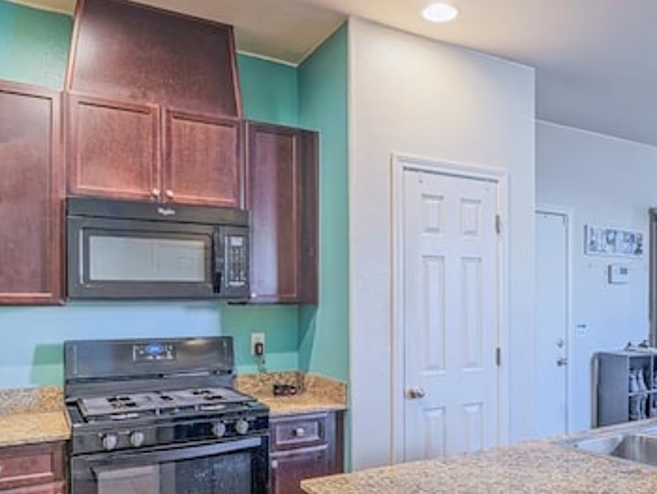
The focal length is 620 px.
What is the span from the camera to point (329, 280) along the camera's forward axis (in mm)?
3245

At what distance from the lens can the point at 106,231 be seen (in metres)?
2.92

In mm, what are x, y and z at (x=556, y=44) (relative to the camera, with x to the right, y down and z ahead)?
(1231, -1081, 3318)

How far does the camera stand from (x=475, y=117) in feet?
11.3

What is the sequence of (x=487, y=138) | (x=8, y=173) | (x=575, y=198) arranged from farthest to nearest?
(x=575, y=198), (x=487, y=138), (x=8, y=173)

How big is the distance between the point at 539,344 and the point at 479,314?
1.64 meters

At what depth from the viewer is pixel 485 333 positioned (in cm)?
331

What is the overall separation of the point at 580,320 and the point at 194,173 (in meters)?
3.37

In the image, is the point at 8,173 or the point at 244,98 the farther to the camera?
the point at 244,98

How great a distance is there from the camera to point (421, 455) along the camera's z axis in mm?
3093

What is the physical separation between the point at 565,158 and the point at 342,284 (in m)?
2.80

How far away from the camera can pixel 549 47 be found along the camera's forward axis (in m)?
3.37

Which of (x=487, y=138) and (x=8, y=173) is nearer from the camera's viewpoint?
(x=8, y=173)

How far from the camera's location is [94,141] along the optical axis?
9.73 ft

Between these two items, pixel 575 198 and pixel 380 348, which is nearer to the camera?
pixel 380 348

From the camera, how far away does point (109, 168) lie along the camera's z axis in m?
2.99

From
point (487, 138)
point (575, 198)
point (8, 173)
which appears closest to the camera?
point (8, 173)

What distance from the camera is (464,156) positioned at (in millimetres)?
3362

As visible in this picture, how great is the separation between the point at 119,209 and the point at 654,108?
3.64 meters

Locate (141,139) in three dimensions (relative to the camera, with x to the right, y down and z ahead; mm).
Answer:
(-824, -471, 3049)

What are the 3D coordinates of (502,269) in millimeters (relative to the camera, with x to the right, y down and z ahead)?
(976, 127, 3388)

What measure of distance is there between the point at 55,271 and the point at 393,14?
1.92 metres

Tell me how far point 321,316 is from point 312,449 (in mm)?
706
